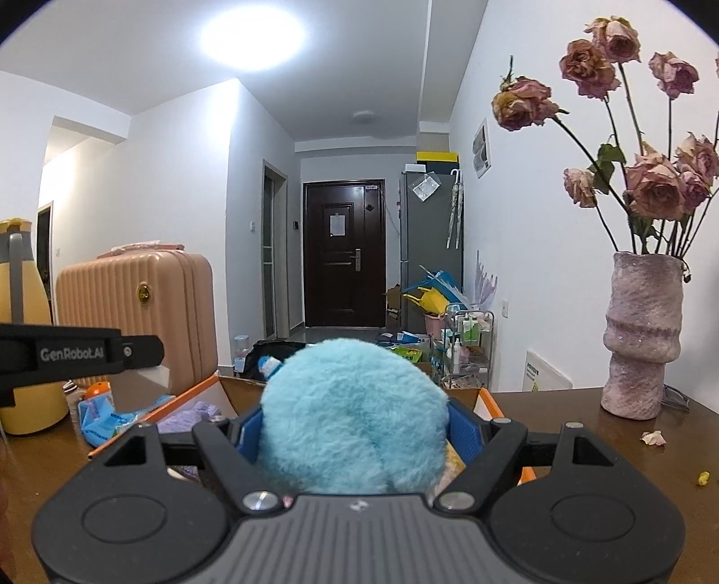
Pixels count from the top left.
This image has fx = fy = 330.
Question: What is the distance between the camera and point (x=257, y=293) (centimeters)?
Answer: Roughly 324.8 centimeters.

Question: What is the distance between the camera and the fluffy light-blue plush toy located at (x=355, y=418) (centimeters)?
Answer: Roughly 11.0 centimeters.

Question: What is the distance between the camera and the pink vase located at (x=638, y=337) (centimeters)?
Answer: Roughly 33.1 centimeters.

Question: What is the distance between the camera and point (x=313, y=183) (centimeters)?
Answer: Roughly 436.2 centimeters.

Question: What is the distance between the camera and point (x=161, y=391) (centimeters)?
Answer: Roughly 16.6 centimeters.

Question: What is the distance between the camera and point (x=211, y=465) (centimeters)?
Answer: Roughly 6.7 centimeters.

